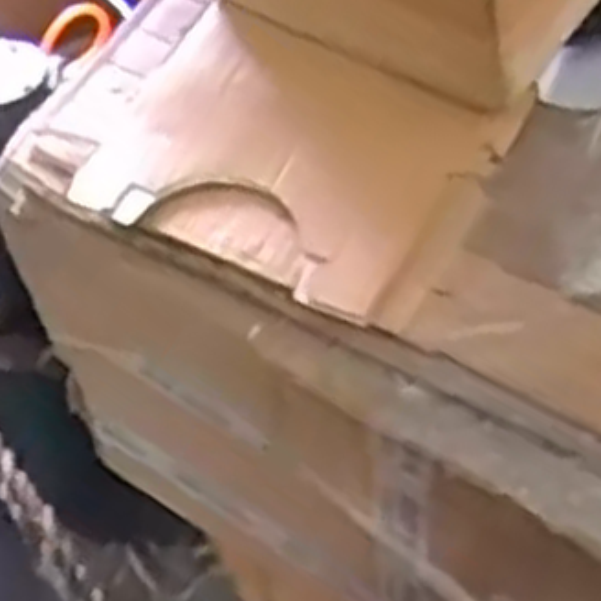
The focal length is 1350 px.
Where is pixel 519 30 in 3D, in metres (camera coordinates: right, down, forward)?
(0.142, -0.175, 0.862)

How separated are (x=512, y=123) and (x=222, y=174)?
205 millimetres

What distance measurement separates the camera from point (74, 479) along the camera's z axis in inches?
62.56

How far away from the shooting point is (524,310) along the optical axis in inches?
34.22

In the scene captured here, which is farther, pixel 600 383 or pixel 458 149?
pixel 458 149

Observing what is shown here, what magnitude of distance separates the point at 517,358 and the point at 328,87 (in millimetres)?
251

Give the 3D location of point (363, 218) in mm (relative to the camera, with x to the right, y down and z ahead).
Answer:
(43, -55, 902)

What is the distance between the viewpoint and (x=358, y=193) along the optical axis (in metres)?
0.91

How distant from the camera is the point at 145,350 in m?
1.05

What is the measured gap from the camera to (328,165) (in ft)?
3.06

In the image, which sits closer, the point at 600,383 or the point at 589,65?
the point at 600,383

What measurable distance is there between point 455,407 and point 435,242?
0.382ft

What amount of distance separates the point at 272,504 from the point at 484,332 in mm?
295

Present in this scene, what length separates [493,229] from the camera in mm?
897

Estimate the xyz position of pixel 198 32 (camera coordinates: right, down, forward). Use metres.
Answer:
(-0.080, -0.212, 1.058)

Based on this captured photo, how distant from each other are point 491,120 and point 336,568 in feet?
1.34

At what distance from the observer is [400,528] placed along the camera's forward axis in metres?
0.94

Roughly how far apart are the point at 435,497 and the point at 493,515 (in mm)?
48

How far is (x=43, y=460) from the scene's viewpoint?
5.169 ft

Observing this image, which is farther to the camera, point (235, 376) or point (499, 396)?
point (235, 376)

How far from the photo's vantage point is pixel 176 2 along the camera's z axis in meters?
1.09
